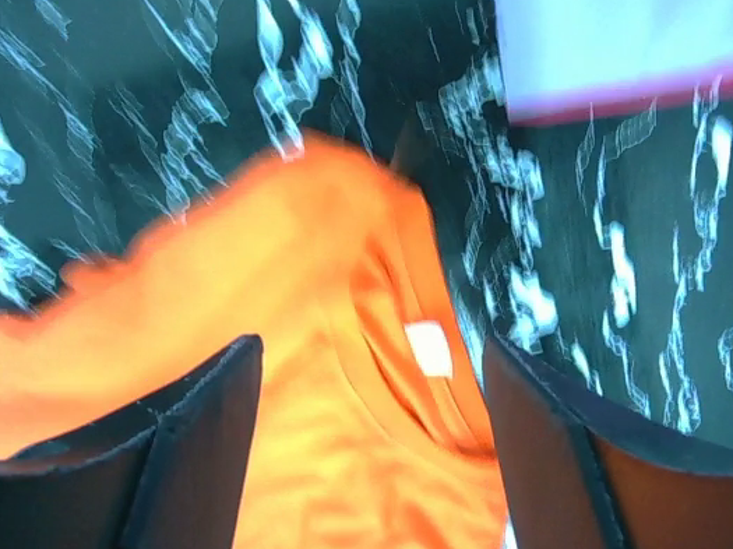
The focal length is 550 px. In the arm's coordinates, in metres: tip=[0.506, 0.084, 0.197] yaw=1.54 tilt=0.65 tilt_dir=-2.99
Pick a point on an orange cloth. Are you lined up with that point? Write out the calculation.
Orange cloth: pixel (373, 503)
Going straight down, the gripper lands at: (416, 238)
Gap right in the image: about -0.029 m
Gap up in the image: about -0.188 m
Image right, in the arm's axes = (cos(yaw), sin(yaw)) = (cos(1.54), sin(1.54)) = (0.031, 1.000)
Image up, in the arm's axes = (-sin(yaw), cos(yaw)) = (-1.000, 0.031)
Move = gap right * image right + gap up * image up = -0.029 * (0.031, 1.000) + (-0.188) * (-1.000, 0.031) = (0.187, -0.035) m
Target = tip + move = (0.506, 0.084) + (0.187, -0.035) = (0.693, 0.049) m
Length of the move = sqrt(0.187^2 + (-0.035)^2) = 0.190 m
Lined up (within 0.02 m)? 0.190 >= 0.02, so no
